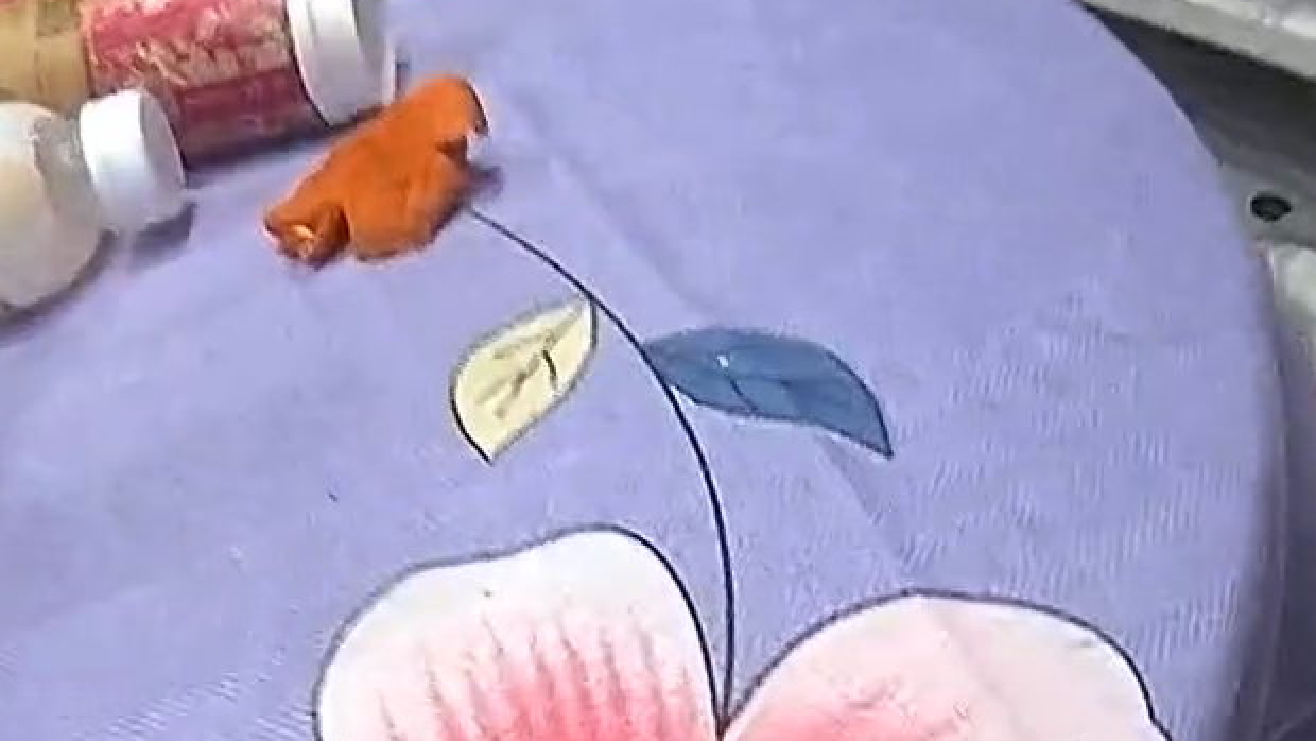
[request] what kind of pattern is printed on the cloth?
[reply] big flowers and leaves
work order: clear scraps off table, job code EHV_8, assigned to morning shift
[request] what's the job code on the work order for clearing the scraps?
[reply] the job code is EHV_8.
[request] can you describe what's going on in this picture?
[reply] a purple-blue cloth with a floral print covers a surface with a rounded edge. a crumpled orange scrap sits near the top left, next to a couple of containers with white caps. part of something grey shows past the cloth on the right.
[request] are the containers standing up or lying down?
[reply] lying on their sides
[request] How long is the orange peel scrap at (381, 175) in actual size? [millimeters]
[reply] Approximately 60 millimetres.
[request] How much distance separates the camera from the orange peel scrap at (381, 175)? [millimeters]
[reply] Approximately 320 millimetres.
